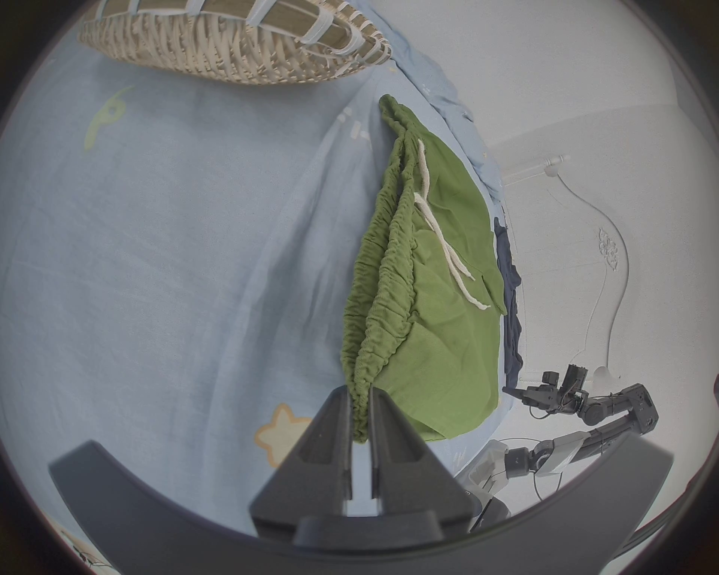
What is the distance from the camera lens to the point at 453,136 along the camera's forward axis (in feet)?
1.667

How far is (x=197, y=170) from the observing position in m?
0.072

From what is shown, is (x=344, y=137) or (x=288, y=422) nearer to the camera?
(x=288, y=422)

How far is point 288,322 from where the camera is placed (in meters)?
0.099

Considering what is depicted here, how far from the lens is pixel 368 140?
0.169m

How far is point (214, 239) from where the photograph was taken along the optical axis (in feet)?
0.255

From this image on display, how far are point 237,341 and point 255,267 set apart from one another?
0.121 ft

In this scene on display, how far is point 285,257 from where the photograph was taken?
3.99 inches

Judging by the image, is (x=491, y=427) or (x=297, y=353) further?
(x=491, y=427)

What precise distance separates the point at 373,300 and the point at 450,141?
614 millimetres

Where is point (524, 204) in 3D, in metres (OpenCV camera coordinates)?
(1.024, -0.516, 0.919)

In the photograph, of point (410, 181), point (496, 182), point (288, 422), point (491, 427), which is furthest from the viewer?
point (496, 182)

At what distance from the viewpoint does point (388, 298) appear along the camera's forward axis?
98mm

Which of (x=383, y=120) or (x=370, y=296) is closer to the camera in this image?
(x=370, y=296)

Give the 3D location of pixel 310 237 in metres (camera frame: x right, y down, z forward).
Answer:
(-0.030, -0.031, 0.114)

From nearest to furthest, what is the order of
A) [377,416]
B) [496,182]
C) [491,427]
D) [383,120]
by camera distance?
[377,416]
[383,120]
[491,427]
[496,182]

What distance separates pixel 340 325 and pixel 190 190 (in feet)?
0.370

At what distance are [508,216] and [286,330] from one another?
1.409 meters

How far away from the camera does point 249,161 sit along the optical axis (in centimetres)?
9.1

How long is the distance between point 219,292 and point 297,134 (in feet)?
0.392

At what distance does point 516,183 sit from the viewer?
3.216 ft

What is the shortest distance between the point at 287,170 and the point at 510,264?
992 mm

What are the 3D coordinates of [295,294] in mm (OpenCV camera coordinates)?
(-35, 3, 103)
